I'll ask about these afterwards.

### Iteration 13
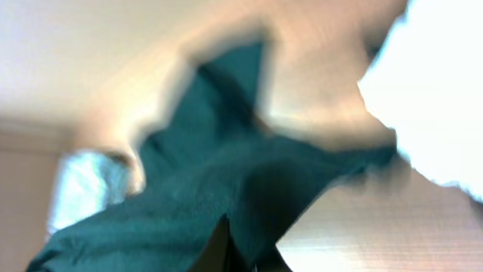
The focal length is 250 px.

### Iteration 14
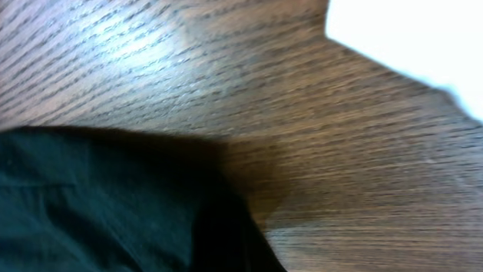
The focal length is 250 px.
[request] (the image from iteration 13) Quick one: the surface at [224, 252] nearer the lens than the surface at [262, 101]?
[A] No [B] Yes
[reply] [B] Yes
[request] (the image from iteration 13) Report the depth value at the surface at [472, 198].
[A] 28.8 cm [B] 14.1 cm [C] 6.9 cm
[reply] [A] 28.8 cm
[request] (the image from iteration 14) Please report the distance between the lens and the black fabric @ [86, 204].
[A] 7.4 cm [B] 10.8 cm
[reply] [B] 10.8 cm
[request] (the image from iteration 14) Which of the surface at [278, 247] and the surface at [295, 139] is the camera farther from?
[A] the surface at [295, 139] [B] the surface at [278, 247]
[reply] [B] the surface at [278, 247]
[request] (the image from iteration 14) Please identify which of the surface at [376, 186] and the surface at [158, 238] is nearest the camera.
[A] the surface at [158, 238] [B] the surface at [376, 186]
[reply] [B] the surface at [376, 186]
